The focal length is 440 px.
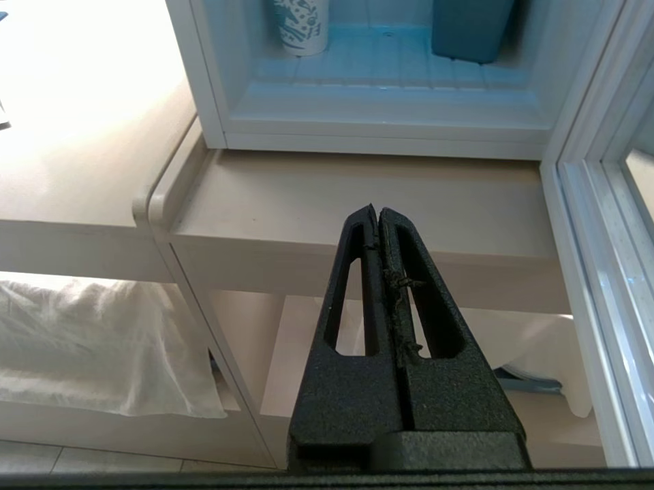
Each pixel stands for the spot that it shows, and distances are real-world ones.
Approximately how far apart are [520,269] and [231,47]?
1.135 ft

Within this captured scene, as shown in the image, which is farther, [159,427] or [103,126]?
[159,427]

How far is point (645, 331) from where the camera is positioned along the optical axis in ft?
0.829

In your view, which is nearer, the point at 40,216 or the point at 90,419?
the point at 40,216

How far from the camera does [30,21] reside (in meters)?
0.776

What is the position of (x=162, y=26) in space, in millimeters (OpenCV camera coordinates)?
(-273, -364, 743)

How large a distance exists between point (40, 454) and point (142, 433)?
405 mm

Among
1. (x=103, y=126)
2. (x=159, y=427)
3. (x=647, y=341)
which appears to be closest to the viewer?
(x=647, y=341)

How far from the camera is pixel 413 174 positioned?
1.500ft

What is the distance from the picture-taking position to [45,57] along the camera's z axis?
679 millimetres

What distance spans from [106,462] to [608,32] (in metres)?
1.341

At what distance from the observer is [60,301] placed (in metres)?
0.788

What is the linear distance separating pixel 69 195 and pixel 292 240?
243 millimetres

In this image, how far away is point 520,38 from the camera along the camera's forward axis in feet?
1.553

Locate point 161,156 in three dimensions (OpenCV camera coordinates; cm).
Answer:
(-16.8, -9.0, 45.5)

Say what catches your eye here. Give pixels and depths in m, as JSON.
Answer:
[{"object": "fridge", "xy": [380, 129], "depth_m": 0.442}]

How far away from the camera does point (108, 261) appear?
1.582ft

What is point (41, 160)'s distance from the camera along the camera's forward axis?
502 mm
